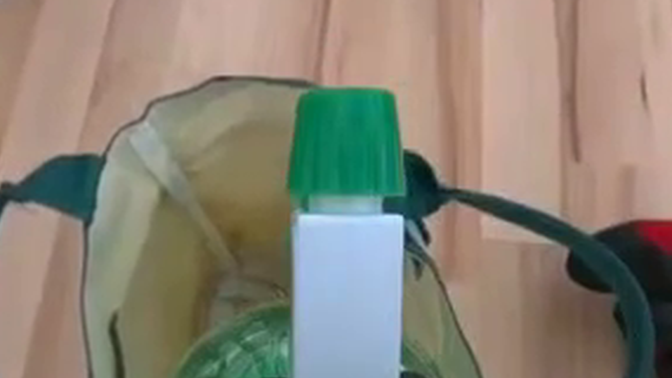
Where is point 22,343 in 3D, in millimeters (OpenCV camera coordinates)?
(-165, 80, 381)

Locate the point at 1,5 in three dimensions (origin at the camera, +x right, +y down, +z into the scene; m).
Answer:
(-0.218, -0.118, 0.492)

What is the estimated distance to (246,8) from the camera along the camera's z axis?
490 millimetres

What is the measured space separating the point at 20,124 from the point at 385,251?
0.407 metres

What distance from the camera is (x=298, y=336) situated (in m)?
0.095

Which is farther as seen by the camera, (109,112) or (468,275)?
(109,112)

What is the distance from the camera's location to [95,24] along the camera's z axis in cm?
48.4

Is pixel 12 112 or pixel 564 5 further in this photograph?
pixel 564 5

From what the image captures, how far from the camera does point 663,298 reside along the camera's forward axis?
330 mm

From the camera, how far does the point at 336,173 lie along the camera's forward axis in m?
0.097

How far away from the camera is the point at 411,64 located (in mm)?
469

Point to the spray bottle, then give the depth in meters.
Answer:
(331, 298), 0.094 meters

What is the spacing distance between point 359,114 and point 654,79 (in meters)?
0.411

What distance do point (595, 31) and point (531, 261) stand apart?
15.8 centimetres

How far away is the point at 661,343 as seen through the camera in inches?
12.71

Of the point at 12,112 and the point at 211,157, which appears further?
the point at 12,112

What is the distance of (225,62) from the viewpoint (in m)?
0.469
